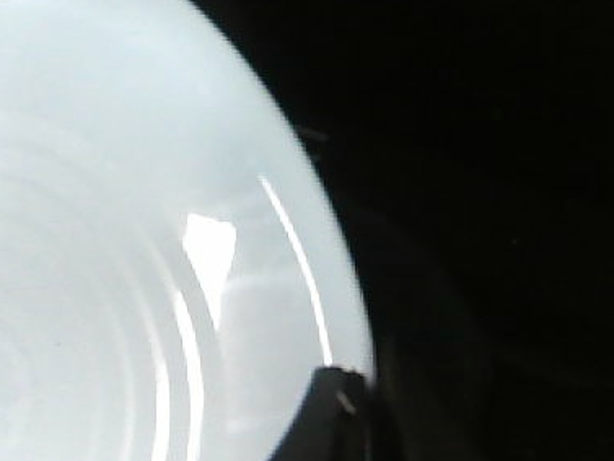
Please give distance of the surface at <202, 39> from the surface at <585, 360>. (in mm) Use a full sentence.
Answer:
The surface at <202, 39> and the surface at <585, 360> sit about 119 millimeters from each other.
Tell me the distance from the viewpoint to the surface at <202, 39>. (in mm) Use a full sentence.
Answer:
Relative to the camera, the surface at <202, 39> sits at a depth of 198 millimeters.
How distant is the surface at <21, 341> from the surface at <606, 39>? (in mm) Use a full sentence.
Answer:
The actual distance between the surface at <606, 39> and the surface at <21, 341> is close to 151 millimeters.
